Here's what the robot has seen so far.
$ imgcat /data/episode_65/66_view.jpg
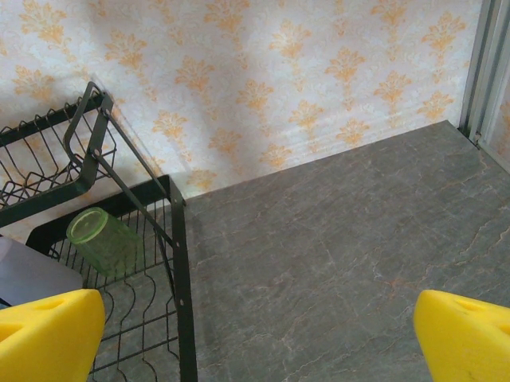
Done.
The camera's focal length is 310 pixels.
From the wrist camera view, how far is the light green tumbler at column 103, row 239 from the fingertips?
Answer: It's 17.0 inches.
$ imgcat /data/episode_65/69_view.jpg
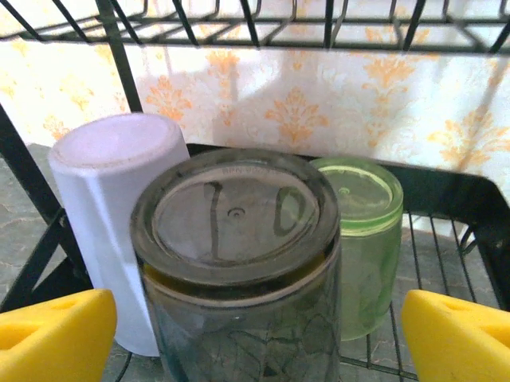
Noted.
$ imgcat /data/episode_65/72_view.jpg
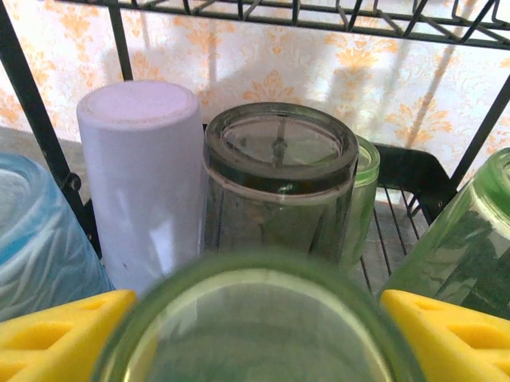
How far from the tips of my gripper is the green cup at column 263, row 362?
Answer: Something like 1.0 inches.
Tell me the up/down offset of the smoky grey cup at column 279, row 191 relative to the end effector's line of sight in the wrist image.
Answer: Offset is 1.1 inches up.
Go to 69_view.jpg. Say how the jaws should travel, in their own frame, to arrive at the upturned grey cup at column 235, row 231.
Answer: 0.2 inches to the left, 1.0 inches up and 0.1 inches forward, gripper frame.
